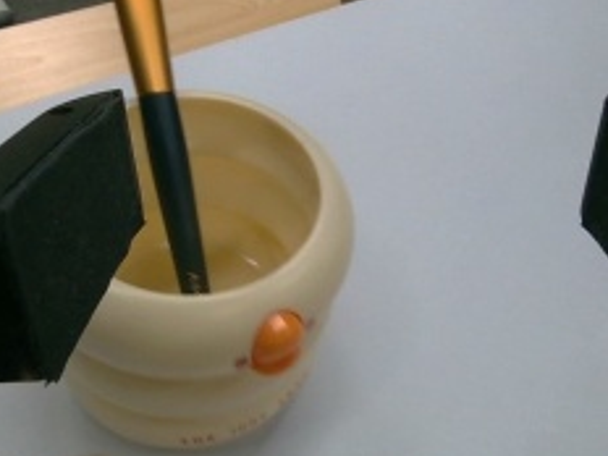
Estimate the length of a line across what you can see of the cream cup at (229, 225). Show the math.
True size ≈ 12.1 cm
Edge pixels: (176, 446), (259, 105)
Size in the image = sqrt((259 - 176)^2 + (446 - 105)^2) = 351 px
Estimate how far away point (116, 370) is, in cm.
15.6
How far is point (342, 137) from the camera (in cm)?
34.4
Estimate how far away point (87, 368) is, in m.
0.16
